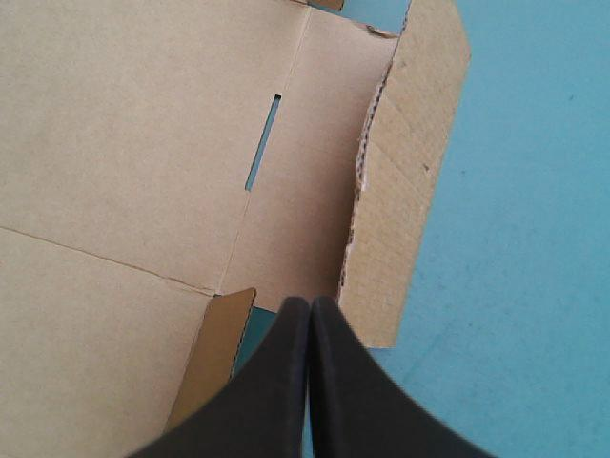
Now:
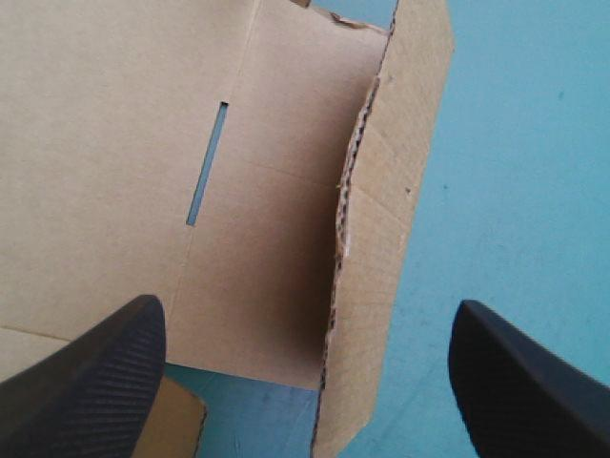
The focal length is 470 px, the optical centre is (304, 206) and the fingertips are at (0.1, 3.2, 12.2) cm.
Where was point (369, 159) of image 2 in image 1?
[385, 124]
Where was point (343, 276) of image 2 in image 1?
[361, 207]
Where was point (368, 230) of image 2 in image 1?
[385, 183]
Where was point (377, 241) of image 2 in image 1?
[394, 197]
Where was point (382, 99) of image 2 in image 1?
[396, 79]
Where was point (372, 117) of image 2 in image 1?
[387, 90]
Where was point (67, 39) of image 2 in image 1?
[160, 44]
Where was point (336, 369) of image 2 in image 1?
[354, 277]
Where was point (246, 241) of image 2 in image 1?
[291, 206]
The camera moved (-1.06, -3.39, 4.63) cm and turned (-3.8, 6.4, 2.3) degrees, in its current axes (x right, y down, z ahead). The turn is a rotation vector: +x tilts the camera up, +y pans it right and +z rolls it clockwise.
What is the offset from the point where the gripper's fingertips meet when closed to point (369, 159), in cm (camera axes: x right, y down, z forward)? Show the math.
Match in image 1: (385, 124)
Lens distortion: small
With the camera's turn undone = (385, 124) rotated by (3.8, -6.4, -2.3) degrees = (329, 91)
Shift in y = 91 - 159 = -68 px
Pixels from centre = 91 - 206 = -115 px
Depth = (focal length * move down - pixels from centre * move ahead) / shift = (470 * (-3.39) - (-115) * 4.63) / (-68) = (-1593.3 - (-532.45)) / (-68) = -1060.85 / (-68) = 15.6 cm
Right of the camera = (x - centre x) * depth / focal length = (369 - 304) * 15.6 / 470 = 2.2 cm
Down from the camera = (y - centre y) * depth / focal length = (159 - 206) * 15.6 / 470 = -1.6 cm
Offset = (right, down, depth) - fingertips = (2.2, -1.6, 15.6) - (0.1, 3.2, 12.2) = (2.1, -4.8, 3.4) cm
Is that point where the fingertips would close? no
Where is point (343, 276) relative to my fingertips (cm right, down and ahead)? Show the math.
Match in image 1: (361, 207)
Lens distortion: small
With the camera's turn undone = (361, 207) rotated by (3.8, -6.4, -2.3) degrees = (308, 175)
Shift in y = 175 - 276 = -101 px
Pixels from centre = 175 - 206 = -31 px
Depth = (focal length * move down - pixels from centre * move ahead) / shift = (470 * (-3.39) - (-31) * 4.63) / (-101) = (-1593.3 - (-143.53)) / (-101) = -1449.77 / (-101) = 14.4 cm
Right of the camera = (x - centre x) * depth / focal length = (343 - 304) * 14.4 / 470 = 1.2 cm
Down from the camera = (y - centre y) * depth / focal length = (276 - 206) * 14.4 / 470 = 2.1 cm
Offset = (right, down, depth) - fingertips = (1.2, 2.1, 14.4) - (0.1, 3.2, 12.2) = (1.1, -1.1, 2.2) cm
Is that point where the fingertips would close? no
